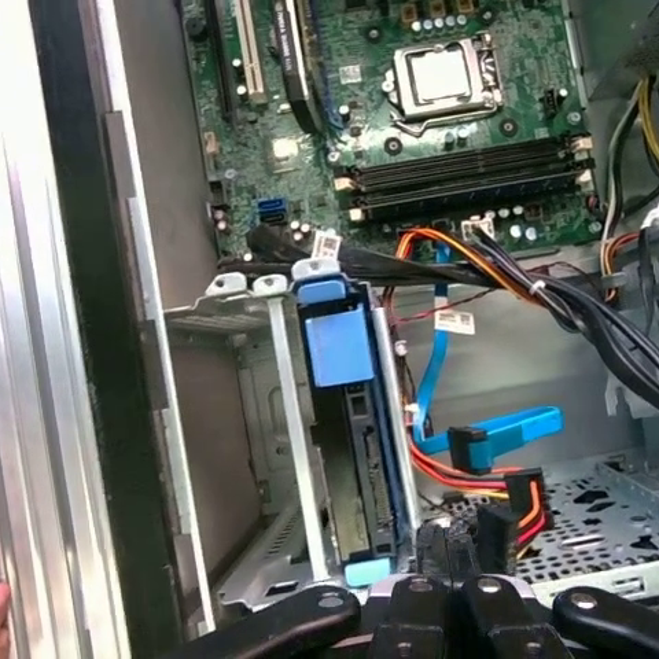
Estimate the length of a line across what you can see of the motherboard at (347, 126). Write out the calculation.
Real size ≈ 24.4 cm
Endpoints: (202, 128), (583, 124)
Size in the image = √((583 - 202)² + (128 - 124)²) = 381 px
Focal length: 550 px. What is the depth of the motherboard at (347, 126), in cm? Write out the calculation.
Depth = focal length · real size / size in the image = 550 · 24.4 / 381 = 35.2 cm
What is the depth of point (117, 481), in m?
0.184
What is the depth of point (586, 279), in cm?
35.3
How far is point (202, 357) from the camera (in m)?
0.295
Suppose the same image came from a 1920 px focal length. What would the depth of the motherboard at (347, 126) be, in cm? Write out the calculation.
Depth = focal length · real size / size in the image = 1920 · 24.4 / 381 = 123.0 cm
